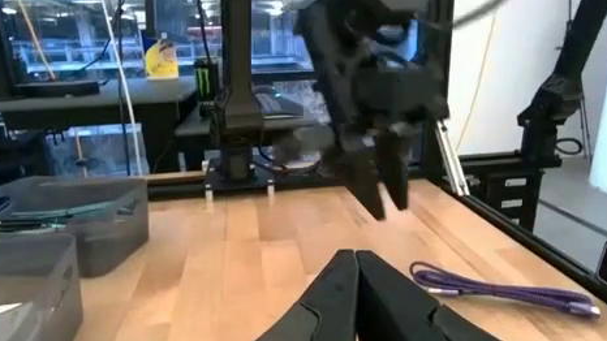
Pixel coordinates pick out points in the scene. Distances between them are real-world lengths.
Report the point-to-point distance between the spot at pixel x=142, y=60 and the spot at pixel x=33, y=73.
42.3 cm.

Report the point-to-point distance between the spot at pixel x=366, y=246 and the spot at pixel x=82, y=328.
32.7 cm.

Report the point-to-point distance between the spot at pixel x=493, y=104 and the spot at pixel x=550, y=26.
66.8 cm.

I'd like to know which is nearer the camera: the spot at pixel x=142, y=60 or the spot at pixel x=493, y=104.
The spot at pixel x=142, y=60.

Compared with the spot at pixel x=550, y=26, is the spot at pixel x=366, y=246 farther from the camera?
No.

Say whether the spot at pixel x=33, y=73 is located less than 200 cm from the camera that shot this.
Yes.

